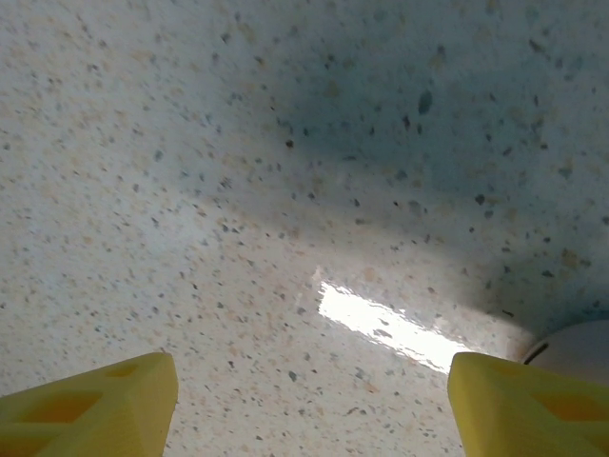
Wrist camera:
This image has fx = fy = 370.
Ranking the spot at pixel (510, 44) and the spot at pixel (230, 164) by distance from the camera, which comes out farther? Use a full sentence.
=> Looking at the spot at pixel (510, 44) and the spot at pixel (230, 164), the one further back is the spot at pixel (230, 164).
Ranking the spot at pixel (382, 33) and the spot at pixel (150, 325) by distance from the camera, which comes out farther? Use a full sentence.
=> Looking at the spot at pixel (382, 33) and the spot at pixel (150, 325), the one further back is the spot at pixel (150, 325).
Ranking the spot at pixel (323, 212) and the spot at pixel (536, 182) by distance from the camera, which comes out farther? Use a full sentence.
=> Looking at the spot at pixel (323, 212) and the spot at pixel (536, 182), the one further back is the spot at pixel (323, 212).
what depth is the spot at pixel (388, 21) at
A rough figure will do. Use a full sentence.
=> The estimated depth of the spot at pixel (388, 21) from the camera is 10 centimetres.
